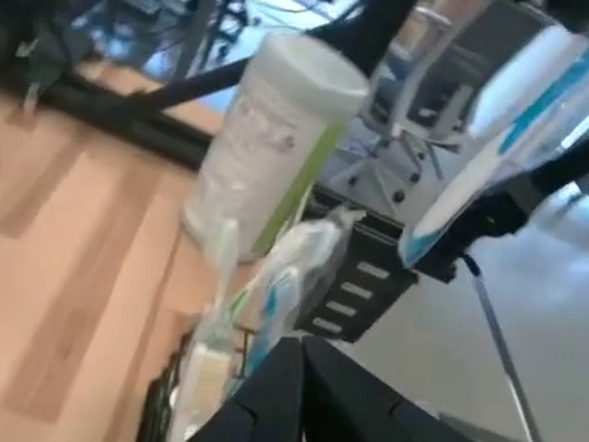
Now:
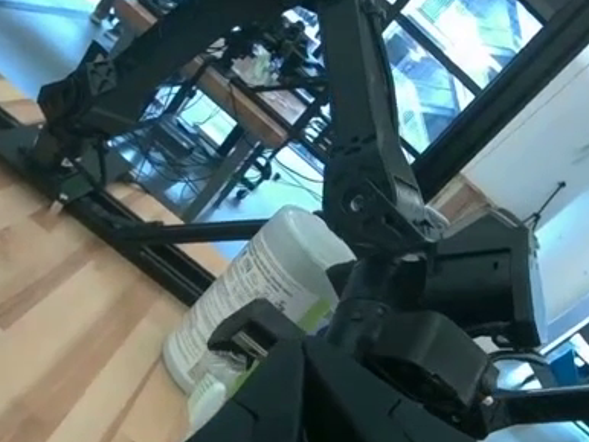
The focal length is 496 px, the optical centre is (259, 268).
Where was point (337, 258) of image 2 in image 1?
[337, 76]
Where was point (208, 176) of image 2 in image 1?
[182, 37]
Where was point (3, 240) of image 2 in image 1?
out of view
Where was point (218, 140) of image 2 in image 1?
out of view
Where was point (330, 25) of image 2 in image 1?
moved
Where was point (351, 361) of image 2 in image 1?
on the gripper
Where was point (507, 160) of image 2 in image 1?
out of view
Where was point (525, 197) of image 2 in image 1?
out of view
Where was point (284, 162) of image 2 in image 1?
out of view
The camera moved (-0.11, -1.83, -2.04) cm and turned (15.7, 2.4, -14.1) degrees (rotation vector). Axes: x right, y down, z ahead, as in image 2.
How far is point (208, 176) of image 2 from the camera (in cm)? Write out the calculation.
In image 1: (182, 37)
Lens distortion: small
Without the rotation = (182, 37) rotated by (-15.7, -2.4, 14.1) degrees = (206, 172)
Disparity in y = 172 - 176 = -4 px, too small to triangulate
Depth ≈ 282.4 cm
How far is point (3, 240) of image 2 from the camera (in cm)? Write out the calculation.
In image 1: out of view, so can't triangulate
Depth ≈ 52.0 cm
